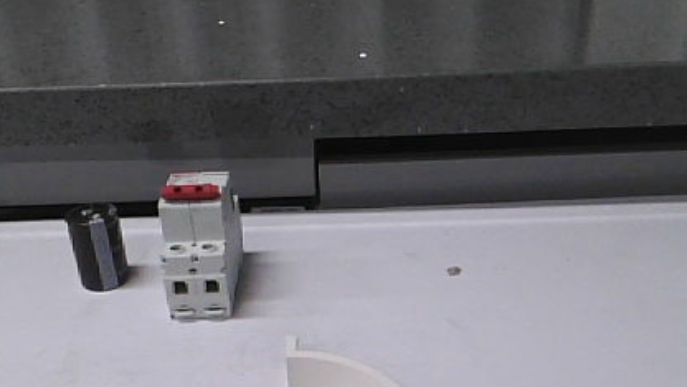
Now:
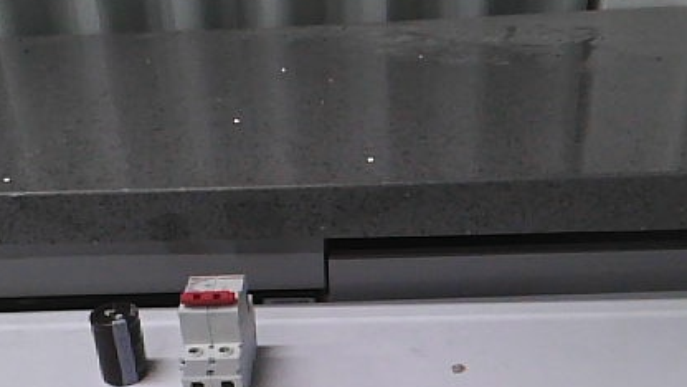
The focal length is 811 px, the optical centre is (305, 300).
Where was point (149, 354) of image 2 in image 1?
[130, 260]
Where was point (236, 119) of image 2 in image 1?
[222, 21]
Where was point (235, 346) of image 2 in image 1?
[219, 243]
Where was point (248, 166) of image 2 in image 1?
[233, 63]
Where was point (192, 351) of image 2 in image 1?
[173, 248]
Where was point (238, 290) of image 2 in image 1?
[222, 185]
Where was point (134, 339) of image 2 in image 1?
[113, 241]
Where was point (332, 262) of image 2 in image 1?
[323, 167]
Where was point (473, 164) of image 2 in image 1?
[471, 58]
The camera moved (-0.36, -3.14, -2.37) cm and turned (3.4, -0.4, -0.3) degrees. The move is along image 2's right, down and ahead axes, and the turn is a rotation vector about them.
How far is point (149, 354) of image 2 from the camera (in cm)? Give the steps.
Match in image 1: (130, 260)
Lens distortion: small
Without the rotation = (130, 260) rotated by (-3.4, 0.4, 0.3) degrees = (136, 307)
Parallax in y = 307 - 354 = -47 px
Pixels from centre = 307 - 300 = 7 px
Depth = (focal length · move down - pixels from centre · move ahead) / parallax = (811 · (-3.14) - 7 · (-2.37)) / (-47) = (-2546.54 - (-16.59)) / (-47) = -2529.95 / (-47) = 53.8 cm
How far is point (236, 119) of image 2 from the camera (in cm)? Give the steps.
Match in image 1: (222, 21)
Lens distortion: small
Without the rotation = (222, 21) rotated by (-3.4, 0.4, 0.3) degrees = (230, 74)
Parallax in y = 74 - 119 = -45 px
Pixels from centre = 74 - 300 = -226 px
Depth = (focal length · move down - pixels from centre · move ahead) / parallax = (811 · (-3.14) - (-226) · (-2.37)) / (-45) = (-2546.54 - 535.62) / (-45) = -3082.16 / (-45) = 68.5 cm
